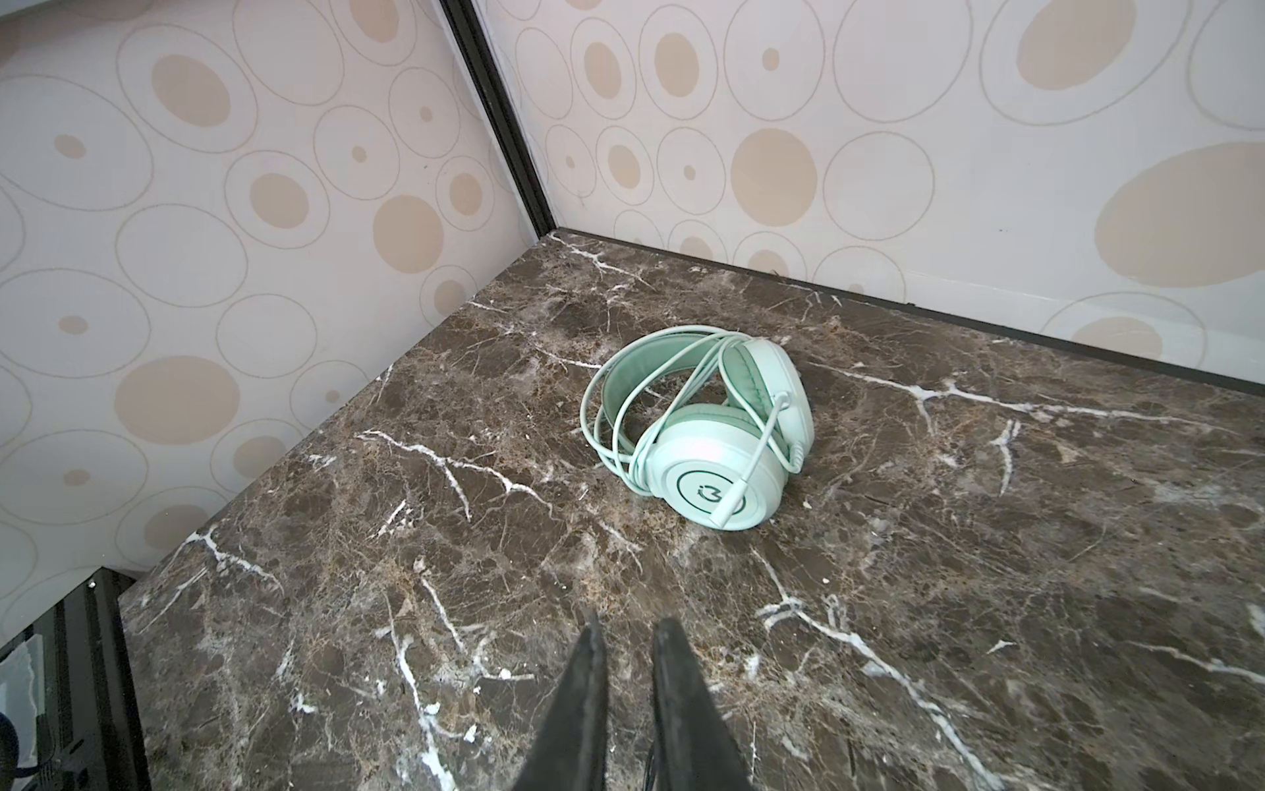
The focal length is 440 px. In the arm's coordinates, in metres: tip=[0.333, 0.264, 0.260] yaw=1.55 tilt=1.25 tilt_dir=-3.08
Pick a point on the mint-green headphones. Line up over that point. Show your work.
Mint-green headphones: pixel (712, 472)
Where the gripper would land: (727, 777)
Error right in the image: about 0.021 m (measured in the arm's xy plane; from this camera angle, the point appears left of the landing spot)
Error up in the image: about 0.148 m
Image right, in the arm's axes = (cos(yaw), sin(yaw)) = (cos(1.55), sin(1.55)) = (0.021, 1.000)
Image up, in the arm's axes = (-sin(yaw), cos(yaw)) = (-1.000, 0.021)
Move = error right * image right + error up * image up = 0.021 * (0.021, 1.000) + 0.148 * (-1.000, 0.021) = (-0.148, 0.024) m
Target = tip + move = (0.333, 0.264) + (-0.148, 0.024) = (0.185, 0.288) m
Length of the move = sqrt((-0.148)^2 + 0.024^2) = 0.150 m
Lined up before moving (within 0.02 m)? 0.150 >= 0.02, so no
